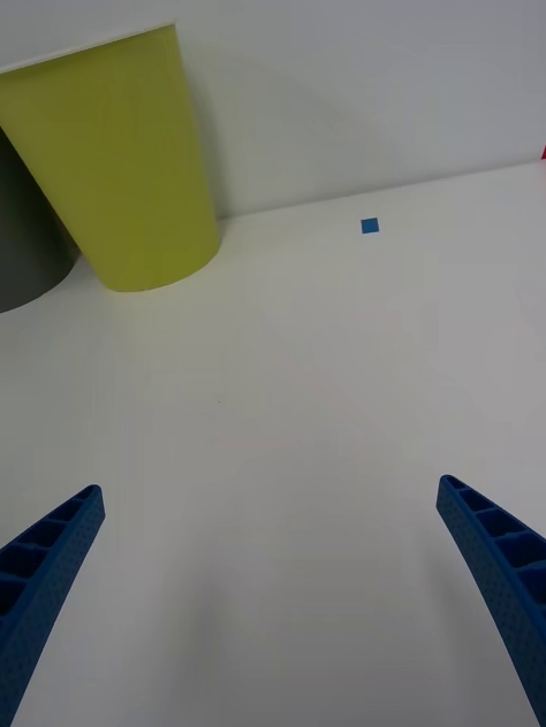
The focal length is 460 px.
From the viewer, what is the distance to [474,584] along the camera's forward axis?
0.710ft

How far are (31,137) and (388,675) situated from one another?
1.563ft

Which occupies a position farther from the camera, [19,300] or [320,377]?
[19,300]

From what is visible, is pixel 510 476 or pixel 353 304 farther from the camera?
pixel 353 304

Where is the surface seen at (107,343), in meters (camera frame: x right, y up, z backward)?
(-0.164, 0.020, -0.447)

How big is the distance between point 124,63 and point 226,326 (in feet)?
0.773

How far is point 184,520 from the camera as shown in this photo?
275 millimetres

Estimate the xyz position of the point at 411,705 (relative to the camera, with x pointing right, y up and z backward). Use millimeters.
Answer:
(58, -143, -186)

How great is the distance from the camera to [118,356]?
427mm

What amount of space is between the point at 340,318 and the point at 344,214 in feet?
0.720

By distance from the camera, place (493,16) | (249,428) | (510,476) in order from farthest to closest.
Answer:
(493,16), (249,428), (510,476)

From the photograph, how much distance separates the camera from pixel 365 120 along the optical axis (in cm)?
54.3

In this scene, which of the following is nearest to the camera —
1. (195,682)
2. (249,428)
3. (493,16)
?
(195,682)

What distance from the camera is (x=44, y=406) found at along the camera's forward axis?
0.390 meters

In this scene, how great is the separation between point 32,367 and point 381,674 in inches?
15.67

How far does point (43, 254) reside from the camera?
0.551m

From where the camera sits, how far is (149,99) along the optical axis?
1.312 ft

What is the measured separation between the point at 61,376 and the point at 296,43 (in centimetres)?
43.3

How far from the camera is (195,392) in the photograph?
363 millimetres

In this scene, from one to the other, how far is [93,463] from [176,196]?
28.3 centimetres

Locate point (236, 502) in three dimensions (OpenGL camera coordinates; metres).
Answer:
(-0.022, -0.085, -0.278)

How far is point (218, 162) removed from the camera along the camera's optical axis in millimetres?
581

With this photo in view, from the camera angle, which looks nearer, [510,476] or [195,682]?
[195,682]
